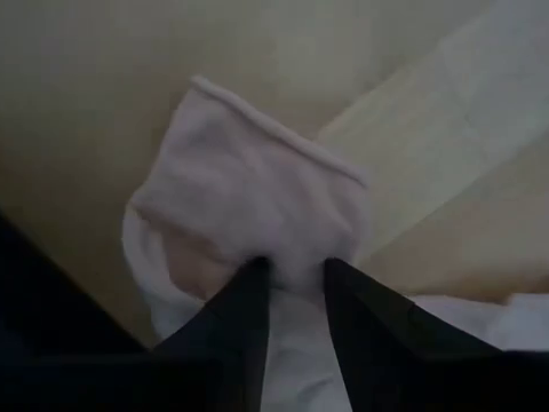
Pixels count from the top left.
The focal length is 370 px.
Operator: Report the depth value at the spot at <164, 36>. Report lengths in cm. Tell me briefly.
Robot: Close to 8.7 centimetres.
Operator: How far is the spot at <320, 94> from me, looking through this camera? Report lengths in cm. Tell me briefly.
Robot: Depth: 9.7 centimetres.
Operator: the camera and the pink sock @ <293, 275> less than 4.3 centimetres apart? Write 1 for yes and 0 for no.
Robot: 0
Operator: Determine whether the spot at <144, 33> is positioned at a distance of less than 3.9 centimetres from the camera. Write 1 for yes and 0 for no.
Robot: 0
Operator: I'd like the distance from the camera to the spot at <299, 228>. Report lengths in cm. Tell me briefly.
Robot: Approximately 10.3 centimetres.
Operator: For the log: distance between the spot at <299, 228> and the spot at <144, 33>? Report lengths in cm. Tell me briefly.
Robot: About 6.2 centimetres apart.
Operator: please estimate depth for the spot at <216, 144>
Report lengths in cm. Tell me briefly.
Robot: That's 9.5 centimetres.
